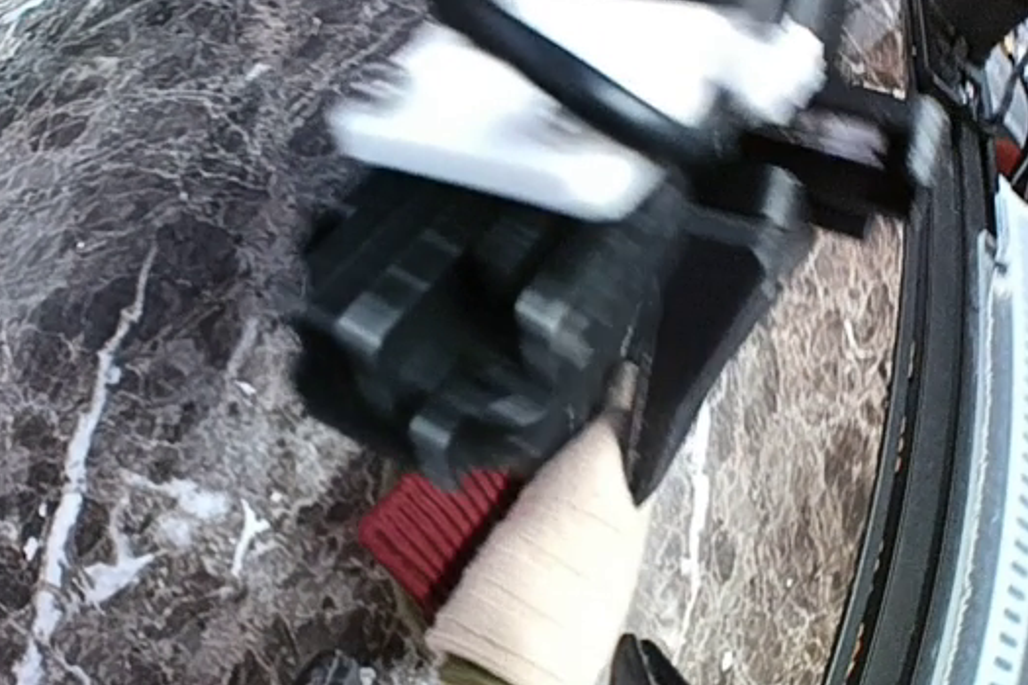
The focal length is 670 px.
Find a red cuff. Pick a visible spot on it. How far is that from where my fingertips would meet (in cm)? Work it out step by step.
Where the fingertips would meet: pixel (485, 670), depth ≈ 9.0 cm
Red cuff: pixel (433, 535), depth ≈ 13.8 cm
Forward = object depth - fingertip depth = 13.8 - 9.0 = 4.8 cm
Right of the fingertips ≈ -1.0 cm
Down from the fingertips ≈ -0.6 cm
Straight-line distance = sqrt(forward^2 + right^2 + down^2) = sqrt(4.8^2 + (-1.0)^2 + (-0.6)^2) = 4.9 cm
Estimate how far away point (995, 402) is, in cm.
24.3
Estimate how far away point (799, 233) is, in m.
0.116
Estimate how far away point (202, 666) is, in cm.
13.7
